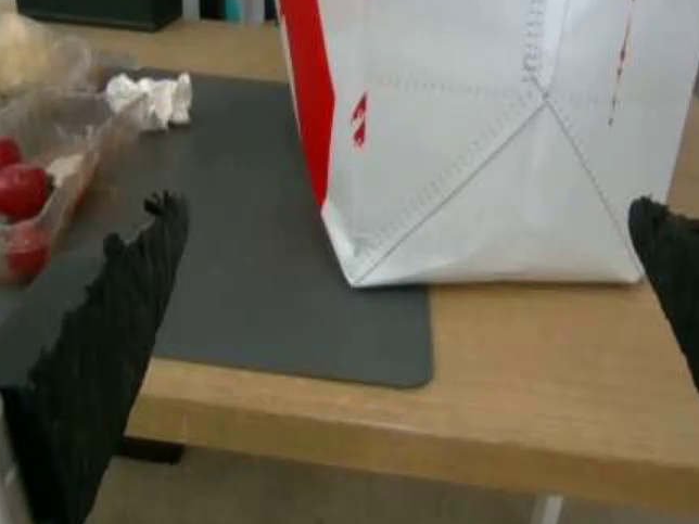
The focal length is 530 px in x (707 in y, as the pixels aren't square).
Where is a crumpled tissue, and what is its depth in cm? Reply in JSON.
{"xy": [151, 98], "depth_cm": 45.9}
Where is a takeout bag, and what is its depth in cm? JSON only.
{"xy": [495, 39], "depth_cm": 28.3}
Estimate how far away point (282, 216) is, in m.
0.38
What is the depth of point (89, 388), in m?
0.08
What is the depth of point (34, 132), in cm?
41.8
